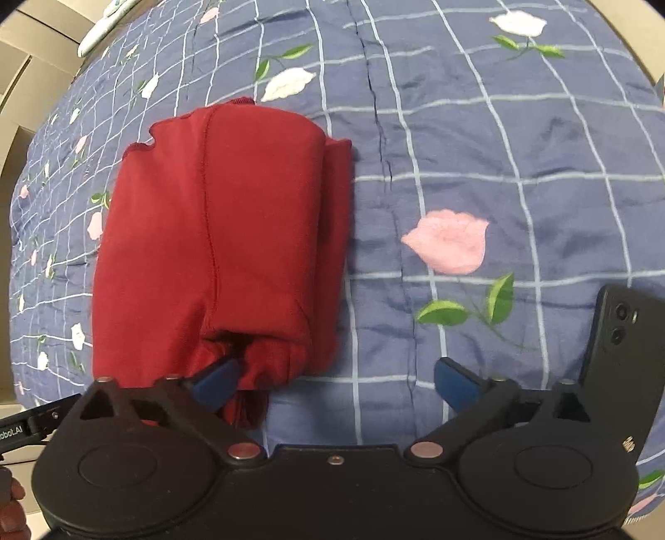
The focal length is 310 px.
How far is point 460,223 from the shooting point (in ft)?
0.60

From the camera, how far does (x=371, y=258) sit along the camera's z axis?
203 mm

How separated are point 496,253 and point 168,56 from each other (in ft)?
1.76

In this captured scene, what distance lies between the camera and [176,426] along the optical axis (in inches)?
2.58

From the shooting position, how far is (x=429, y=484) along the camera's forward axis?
0.05m

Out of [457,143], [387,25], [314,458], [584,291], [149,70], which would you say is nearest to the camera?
[314,458]

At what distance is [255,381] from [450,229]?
0.480ft

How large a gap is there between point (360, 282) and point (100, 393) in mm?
165

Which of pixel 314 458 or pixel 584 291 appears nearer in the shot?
pixel 314 458

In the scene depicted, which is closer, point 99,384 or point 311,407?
point 99,384

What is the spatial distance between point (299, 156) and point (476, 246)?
12.2 cm

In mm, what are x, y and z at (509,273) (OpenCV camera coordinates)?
(107, -8, 170)

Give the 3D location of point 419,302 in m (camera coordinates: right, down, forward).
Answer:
(0.053, 0.010, 0.192)

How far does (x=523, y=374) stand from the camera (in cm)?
16.2

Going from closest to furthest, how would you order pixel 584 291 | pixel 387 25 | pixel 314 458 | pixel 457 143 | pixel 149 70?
pixel 314 458 → pixel 584 291 → pixel 457 143 → pixel 387 25 → pixel 149 70

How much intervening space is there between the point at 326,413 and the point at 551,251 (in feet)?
0.60

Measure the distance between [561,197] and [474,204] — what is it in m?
0.06

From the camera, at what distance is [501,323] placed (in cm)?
17.1

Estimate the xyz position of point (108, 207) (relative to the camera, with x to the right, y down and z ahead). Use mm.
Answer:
(-315, -109, 336)

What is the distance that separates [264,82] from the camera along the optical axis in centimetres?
25.6

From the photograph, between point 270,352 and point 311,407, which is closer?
point 270,352

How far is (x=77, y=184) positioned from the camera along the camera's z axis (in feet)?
1.37

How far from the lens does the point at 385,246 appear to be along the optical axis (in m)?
0.20
